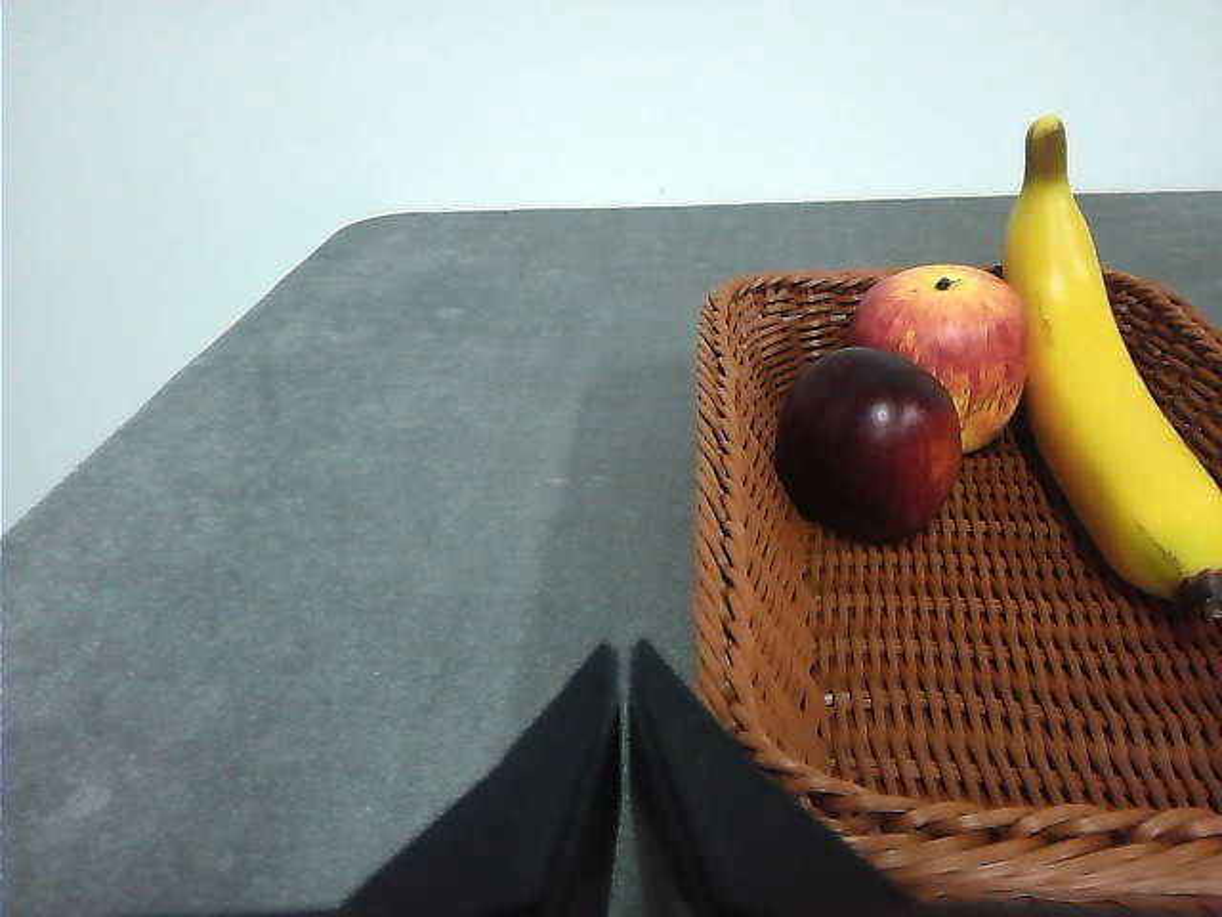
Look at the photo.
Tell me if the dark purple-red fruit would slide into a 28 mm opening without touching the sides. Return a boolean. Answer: False
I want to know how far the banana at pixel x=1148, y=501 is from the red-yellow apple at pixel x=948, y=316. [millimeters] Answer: They're about 93 mm apart.
